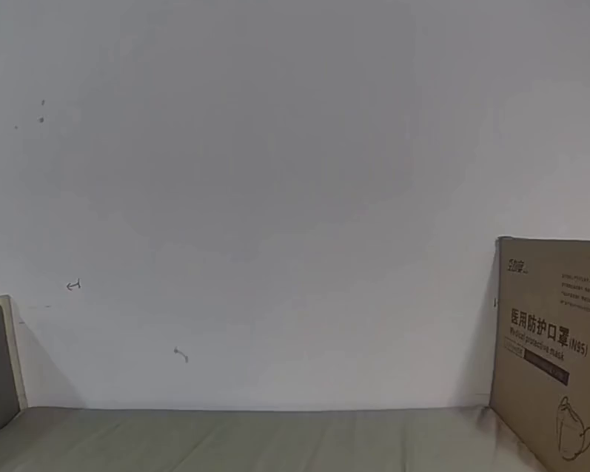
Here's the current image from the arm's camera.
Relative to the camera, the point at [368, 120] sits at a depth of 45 in.
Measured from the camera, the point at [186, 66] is 46 in away.
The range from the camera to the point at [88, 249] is 45 in.
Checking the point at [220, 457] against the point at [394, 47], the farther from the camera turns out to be the point at [394, 47].
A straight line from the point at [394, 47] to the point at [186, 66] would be 23 in long.
